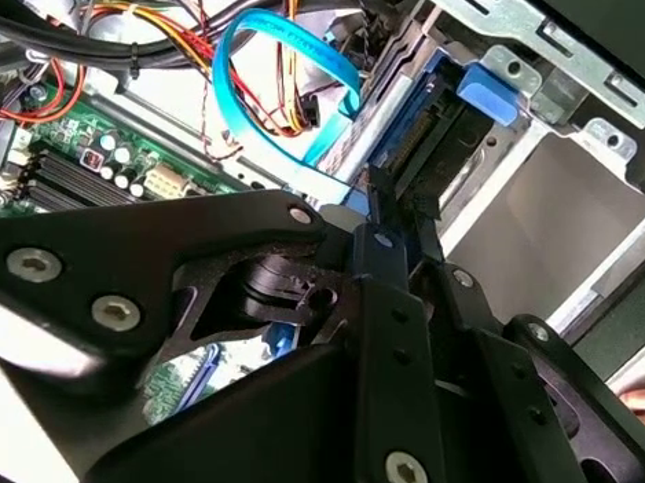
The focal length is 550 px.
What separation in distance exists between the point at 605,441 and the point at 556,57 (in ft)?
0.29

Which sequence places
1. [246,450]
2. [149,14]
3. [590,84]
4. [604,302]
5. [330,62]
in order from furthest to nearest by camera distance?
1. [149,14]
2. [330,62]
3. [604,302]
4. [590,84]
5. [246,450]

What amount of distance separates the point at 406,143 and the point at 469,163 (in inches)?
0.80

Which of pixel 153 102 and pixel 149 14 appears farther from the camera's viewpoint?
pixel 153 102

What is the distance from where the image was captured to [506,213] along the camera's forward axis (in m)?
0.28

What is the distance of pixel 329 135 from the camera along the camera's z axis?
0.779 ft

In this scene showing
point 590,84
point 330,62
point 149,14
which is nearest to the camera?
point 590,84

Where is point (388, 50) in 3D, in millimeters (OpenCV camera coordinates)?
(29, -84, 240)

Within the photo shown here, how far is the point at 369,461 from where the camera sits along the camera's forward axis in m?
0.06

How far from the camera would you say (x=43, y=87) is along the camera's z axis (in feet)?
0.99

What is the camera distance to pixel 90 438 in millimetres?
66

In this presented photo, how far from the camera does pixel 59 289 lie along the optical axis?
70 mm

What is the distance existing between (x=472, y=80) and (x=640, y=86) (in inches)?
1.65

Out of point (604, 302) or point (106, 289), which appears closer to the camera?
point (106, 289)

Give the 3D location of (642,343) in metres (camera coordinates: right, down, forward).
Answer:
(0.098, 0.031, 0.159)

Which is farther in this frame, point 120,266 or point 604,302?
point 604,302

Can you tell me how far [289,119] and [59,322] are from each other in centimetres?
19.4

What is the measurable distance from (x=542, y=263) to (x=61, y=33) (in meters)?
0.22

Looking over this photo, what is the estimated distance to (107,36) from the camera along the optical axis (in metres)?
0.30

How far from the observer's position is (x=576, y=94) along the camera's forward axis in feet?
0.49

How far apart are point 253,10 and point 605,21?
10.9 cm

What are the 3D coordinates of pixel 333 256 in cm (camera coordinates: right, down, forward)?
(0.3, 0.3, 11.6)

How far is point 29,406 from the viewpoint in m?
0.07
